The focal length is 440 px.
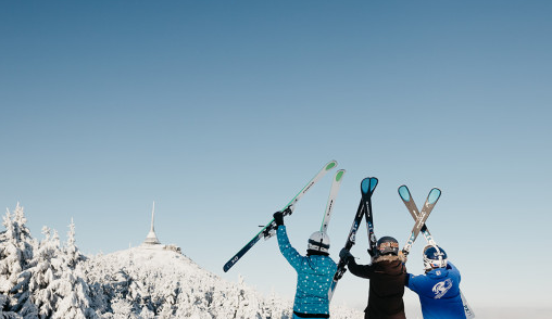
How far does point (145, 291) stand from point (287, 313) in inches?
1038

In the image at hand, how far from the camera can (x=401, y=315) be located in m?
7.22

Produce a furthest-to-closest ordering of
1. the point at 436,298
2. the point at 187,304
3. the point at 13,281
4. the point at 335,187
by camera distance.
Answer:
the point at 187,304 → the point at 13,281 → the point at 335,187 → the point at 436,298

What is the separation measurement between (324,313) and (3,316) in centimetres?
2560

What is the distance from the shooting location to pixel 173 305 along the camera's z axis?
62.5 m

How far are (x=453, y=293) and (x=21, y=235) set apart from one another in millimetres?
29802

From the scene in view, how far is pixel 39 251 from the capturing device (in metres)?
27.7

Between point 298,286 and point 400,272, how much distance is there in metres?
1.71

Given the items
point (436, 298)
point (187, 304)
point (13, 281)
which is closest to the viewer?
point (436, 298)

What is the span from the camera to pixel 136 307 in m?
51.2

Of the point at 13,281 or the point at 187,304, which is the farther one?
the point at 187,304

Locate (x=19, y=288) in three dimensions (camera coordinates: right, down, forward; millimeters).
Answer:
(-16013, 8066, 27580)

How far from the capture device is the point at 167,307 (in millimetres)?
54058

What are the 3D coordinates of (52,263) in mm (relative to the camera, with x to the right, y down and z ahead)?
(-14004, 6549, 27743)

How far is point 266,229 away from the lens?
10.8 meters

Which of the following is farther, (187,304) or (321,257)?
(187,304)

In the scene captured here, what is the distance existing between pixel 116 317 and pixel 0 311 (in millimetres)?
15785

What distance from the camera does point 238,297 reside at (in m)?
59.8

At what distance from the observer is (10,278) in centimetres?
2745

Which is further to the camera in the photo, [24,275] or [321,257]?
[24,275]

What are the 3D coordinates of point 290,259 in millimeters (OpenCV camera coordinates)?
(267, 1758, 7620)

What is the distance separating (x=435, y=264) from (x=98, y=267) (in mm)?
63406

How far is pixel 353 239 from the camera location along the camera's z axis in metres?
11.3
